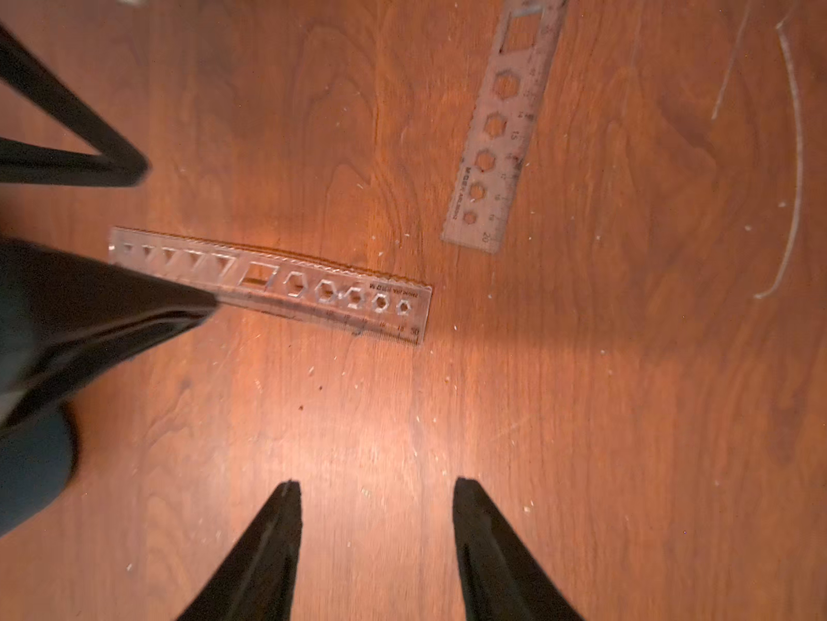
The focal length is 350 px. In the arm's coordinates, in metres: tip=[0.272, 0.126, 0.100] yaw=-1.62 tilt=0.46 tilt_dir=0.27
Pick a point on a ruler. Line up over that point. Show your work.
Ruler: at (529, 27)
Where the gripper would land: (414, 403)
Gap right in the image ≈ 0.055 m
Gap up in the image ≈ 0.179 m
Image right, in the arm's axes = (cos(yaw), sin(yaw)) = (cos(-1.62), sin(-1.62)) = (-0.049, -0.999)
Image up, in the arm's axes = (-sin(yaw), cos(yaw)) = (0.999, -0.049)
Move = gap right × image right + gap up × image up = 0.055 × (-0.049, -0.999) + 0.179 × (0.999, -0.049) = (0.176, -0.064) m
New position = tip + move = (0.272, 0.126) + (0.176, -0.064) = (0.448, 0.062) m
Distance to move = √(0.176² + (-0.064)²) = 0.187 m
Lined up already (within 0.02 m)? 0.187 ≥ 0.02, so no
